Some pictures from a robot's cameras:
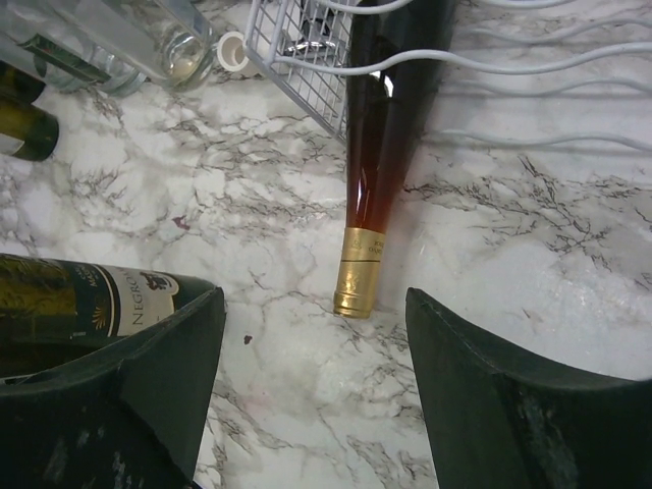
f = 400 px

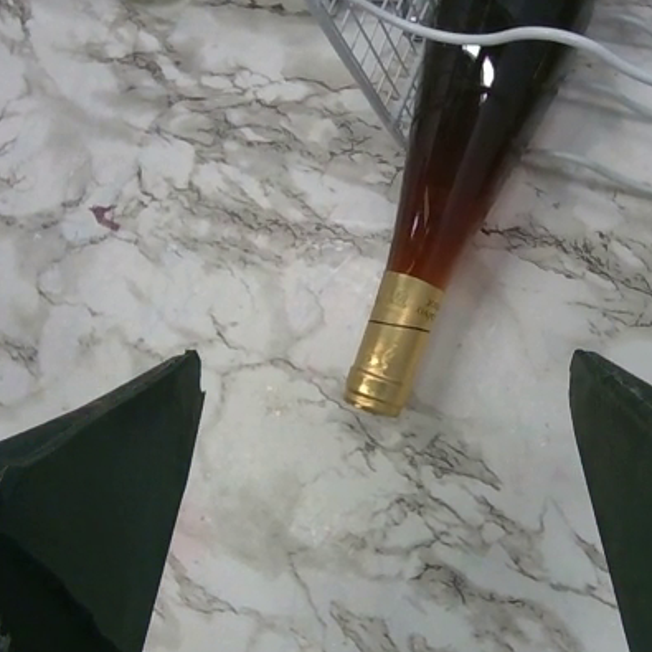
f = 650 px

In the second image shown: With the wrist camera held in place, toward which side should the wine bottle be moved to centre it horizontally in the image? Left.
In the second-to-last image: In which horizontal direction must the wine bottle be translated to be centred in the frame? Right.
